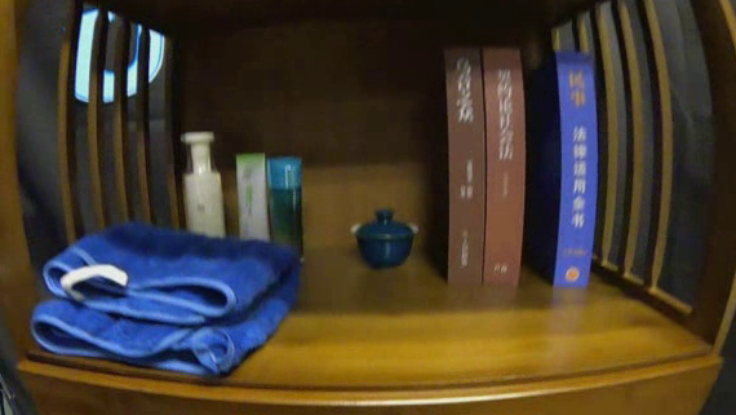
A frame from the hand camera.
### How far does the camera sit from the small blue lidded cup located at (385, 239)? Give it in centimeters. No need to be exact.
44 centimeters

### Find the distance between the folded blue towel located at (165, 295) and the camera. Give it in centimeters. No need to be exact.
25 centimeters

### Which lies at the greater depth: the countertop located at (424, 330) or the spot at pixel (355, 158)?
the spot at pixel (355, 158)

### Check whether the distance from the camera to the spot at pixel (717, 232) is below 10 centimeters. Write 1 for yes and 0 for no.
0

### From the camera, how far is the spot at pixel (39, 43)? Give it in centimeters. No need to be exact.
80 centimeters

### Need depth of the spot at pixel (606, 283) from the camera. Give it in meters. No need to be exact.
0.38 meters

